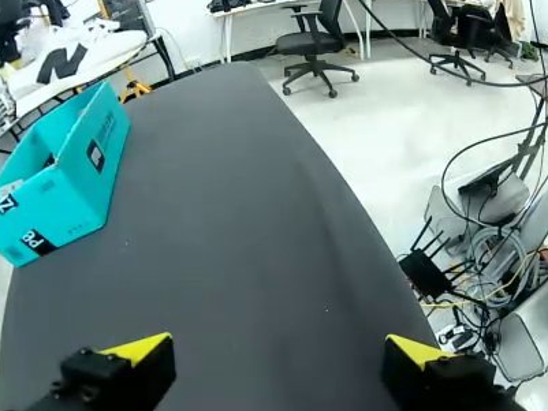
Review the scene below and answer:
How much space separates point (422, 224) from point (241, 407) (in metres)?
1.088

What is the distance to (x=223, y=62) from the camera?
306.3 cm

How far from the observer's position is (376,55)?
272.7 cm

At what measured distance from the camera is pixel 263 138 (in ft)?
1.750

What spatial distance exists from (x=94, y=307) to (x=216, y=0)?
305.2 cm

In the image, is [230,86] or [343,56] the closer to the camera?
[230,86]

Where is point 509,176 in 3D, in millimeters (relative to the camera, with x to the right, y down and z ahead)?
(931, -148, 863)

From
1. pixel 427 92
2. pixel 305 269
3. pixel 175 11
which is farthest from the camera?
pixel 175 11

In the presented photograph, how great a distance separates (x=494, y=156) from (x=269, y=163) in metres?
1.774

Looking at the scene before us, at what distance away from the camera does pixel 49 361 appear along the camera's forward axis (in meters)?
0.288

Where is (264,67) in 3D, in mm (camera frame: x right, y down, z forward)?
(-102, -1509, 2886)

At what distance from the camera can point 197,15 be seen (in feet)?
8.478

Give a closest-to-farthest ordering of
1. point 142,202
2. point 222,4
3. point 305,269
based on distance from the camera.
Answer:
point 305,269 < point 142,202 < point 222,4

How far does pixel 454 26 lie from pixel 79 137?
2.995m

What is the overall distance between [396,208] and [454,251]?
0.437 meters

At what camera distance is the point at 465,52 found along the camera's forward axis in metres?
2.505

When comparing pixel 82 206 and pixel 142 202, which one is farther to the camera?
pixel 142 202

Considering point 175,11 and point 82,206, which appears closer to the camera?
point 82,206

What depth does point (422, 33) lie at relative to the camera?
3131 millimetres

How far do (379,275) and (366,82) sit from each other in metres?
2.378

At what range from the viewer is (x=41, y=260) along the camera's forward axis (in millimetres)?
434

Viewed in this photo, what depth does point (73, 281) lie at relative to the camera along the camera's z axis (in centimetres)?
38.3

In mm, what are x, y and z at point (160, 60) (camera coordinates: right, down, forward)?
(-1268, -1681, 2806)
